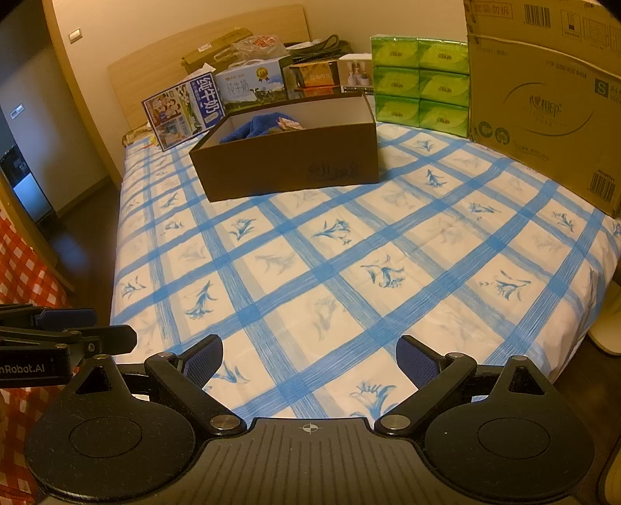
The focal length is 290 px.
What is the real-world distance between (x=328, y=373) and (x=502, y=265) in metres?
0.266

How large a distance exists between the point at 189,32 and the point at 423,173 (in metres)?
1.685

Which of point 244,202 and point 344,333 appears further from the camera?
point 244,202

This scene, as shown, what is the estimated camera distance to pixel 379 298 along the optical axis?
0.335 meters

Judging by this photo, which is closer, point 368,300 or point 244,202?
point 368,300

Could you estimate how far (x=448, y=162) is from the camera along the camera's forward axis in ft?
1.702

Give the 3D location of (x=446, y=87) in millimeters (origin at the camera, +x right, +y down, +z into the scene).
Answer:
(328, -434, 544)

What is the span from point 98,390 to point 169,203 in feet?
2.068

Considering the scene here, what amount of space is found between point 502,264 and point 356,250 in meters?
0.205

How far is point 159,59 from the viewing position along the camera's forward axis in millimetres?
1199

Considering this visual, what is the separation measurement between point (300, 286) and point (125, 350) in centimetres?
24.0

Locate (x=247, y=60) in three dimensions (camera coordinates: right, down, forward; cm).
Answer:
(-31.8, -104.7, 117.0)

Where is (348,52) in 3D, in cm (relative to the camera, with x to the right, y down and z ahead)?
(21.9, -125.3, 134.1)

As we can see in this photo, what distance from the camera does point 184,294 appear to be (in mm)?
397

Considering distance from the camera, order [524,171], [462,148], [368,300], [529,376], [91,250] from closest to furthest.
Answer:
[529,376]
[368,300]
[524,171]
[462,148]
[91,250]

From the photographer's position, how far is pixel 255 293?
0.374 meters

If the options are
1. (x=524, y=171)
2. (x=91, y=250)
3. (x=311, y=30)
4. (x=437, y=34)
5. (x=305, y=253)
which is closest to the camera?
(x=305, y=253)

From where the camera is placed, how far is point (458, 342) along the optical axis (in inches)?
10.76

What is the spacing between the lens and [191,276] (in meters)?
0.419

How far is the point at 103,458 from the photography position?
0.036 m

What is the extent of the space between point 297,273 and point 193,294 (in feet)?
0.510

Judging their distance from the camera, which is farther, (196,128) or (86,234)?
(86,234)

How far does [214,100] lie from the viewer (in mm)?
925
